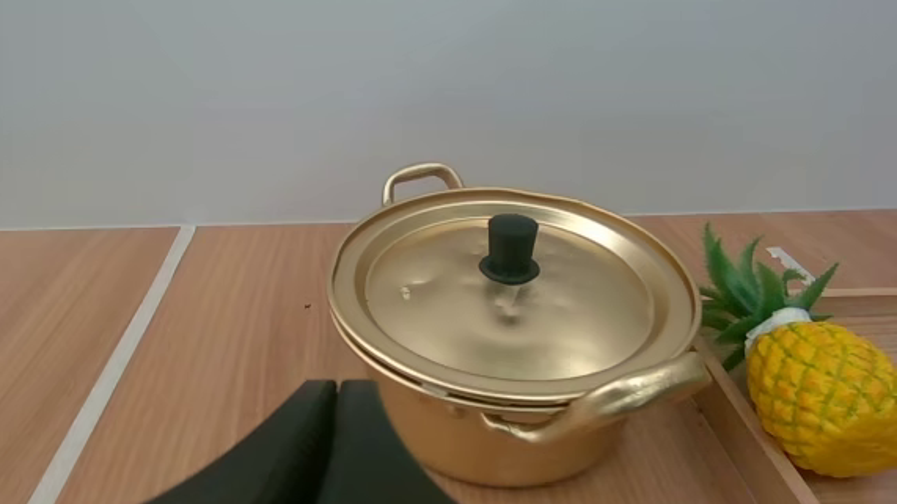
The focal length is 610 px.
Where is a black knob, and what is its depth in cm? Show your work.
Location: (511, 264)
Edge pixels: (509, 214), (509, 283)
Apparent size = 283 − 214 = 69 px
Actual size ≈ 3.2 cm
Depth = focal length × actual size ÷ apparent size = 610 × 3.2 ÷ 69 = 28.3 cm
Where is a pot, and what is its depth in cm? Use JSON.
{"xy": [514, 319], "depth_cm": 25.9}
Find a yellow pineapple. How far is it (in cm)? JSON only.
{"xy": [822, 385], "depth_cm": 24.4}
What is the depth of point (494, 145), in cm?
47.0
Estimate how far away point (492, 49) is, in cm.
43.2
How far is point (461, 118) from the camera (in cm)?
45.8
